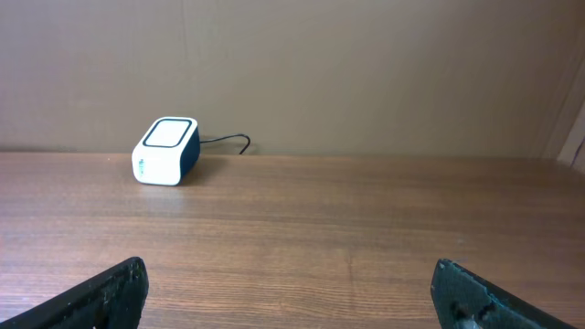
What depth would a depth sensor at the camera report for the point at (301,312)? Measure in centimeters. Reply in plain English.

The point at (301,312) is at a depth of 29 centimetres.

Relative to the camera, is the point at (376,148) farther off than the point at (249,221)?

yes

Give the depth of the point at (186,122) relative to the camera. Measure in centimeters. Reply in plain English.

The camera's distance to the point at (186,122) comes out to 56 centimetres.

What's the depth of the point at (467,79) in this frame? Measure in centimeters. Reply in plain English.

The image puts the point at (467,79) at a depth of 56 centimetres.

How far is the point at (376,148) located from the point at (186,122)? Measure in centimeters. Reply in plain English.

Measured in 3D, the distance from the point at (376,148) to the point at (186,122) is 39 centimetres.

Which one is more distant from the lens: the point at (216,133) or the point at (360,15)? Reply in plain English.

Checking the point at (216,133) against the point at (360,15), the farther from the camera turns out to be the point at (216,133).

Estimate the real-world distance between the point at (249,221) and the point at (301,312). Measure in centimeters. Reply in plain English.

The segment joining the point at (249,221) and the point at (301,312) has a length of 16 centimetres.

